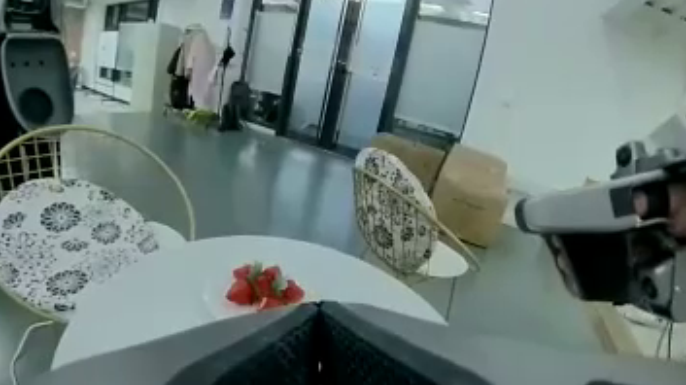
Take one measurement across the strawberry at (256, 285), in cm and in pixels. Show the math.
True size ≈ 9.1 cm
Edge pixels: (230, 285), (298, 285)
Apparent size = 298 - 230 = 68 px
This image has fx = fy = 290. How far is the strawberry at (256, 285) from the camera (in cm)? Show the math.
Distance = focal length × true size / apparent size = 290 × 9.1 / 68 = 38.8 cm
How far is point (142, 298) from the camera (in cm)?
32.7
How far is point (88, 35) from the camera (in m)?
4.663
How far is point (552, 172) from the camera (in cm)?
263.0
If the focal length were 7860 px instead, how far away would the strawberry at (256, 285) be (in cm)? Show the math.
Distance = focal length × true size / apparent size = 7860 × 9.1 / 68 = 1051.9 cm
